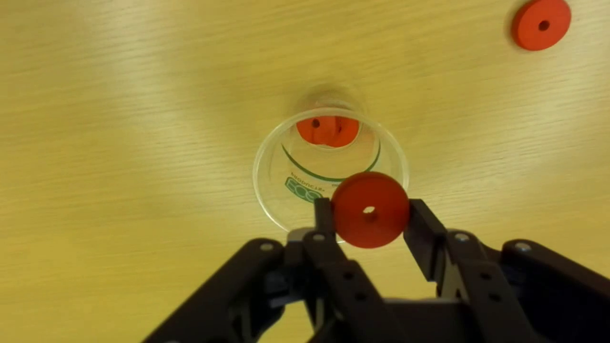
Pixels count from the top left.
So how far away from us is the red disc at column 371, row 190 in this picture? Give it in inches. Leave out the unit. 6.3
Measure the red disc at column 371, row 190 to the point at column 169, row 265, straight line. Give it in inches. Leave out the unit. 12.8
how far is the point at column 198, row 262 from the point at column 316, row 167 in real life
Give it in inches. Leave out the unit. 7.3
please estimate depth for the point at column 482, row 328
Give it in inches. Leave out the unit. 3.0
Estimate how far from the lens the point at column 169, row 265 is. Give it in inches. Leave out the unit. 15.9
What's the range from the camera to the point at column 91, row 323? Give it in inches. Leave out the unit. 18.4
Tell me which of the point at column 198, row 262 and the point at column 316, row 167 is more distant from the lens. point at column 198, row 262
